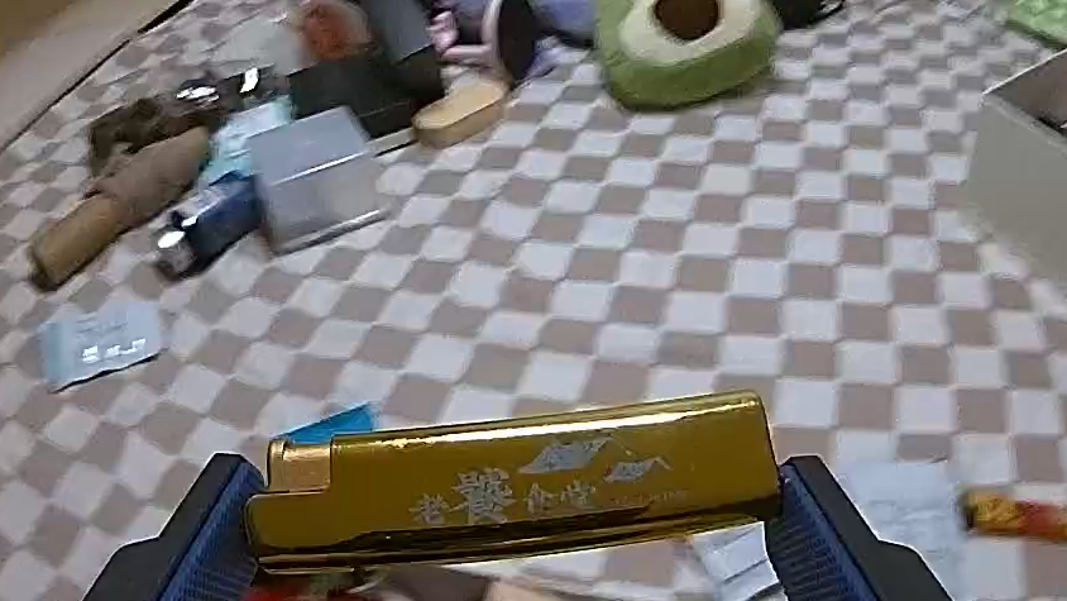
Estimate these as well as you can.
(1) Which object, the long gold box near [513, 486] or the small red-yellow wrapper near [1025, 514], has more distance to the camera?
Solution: The more distant is the small red-yellow wrapper.
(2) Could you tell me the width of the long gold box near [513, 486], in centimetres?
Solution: 1.9 cm
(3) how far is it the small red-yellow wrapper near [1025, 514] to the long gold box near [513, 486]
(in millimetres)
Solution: It's about 394 mm.
